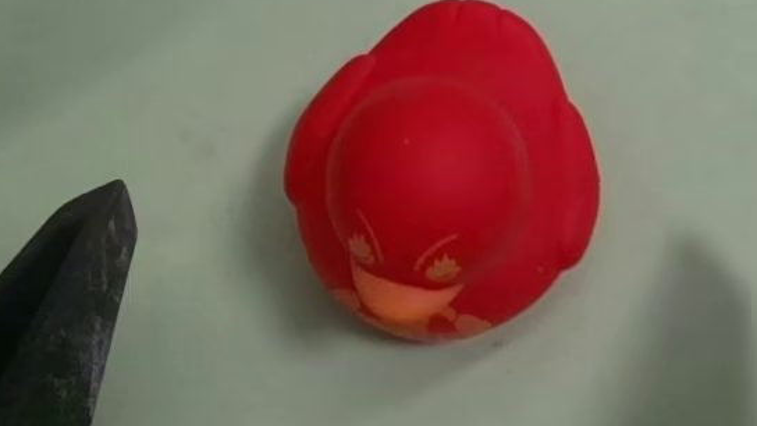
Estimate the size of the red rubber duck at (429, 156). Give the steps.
Real span ≈ 4.5 cm
Endpoints: (374, 46), (510, 318)
Span in the image = √((510 − 374)² + (318 − 46)²) = 304 px
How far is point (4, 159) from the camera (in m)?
0.156
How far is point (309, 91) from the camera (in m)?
0.158
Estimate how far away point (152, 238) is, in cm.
15.0
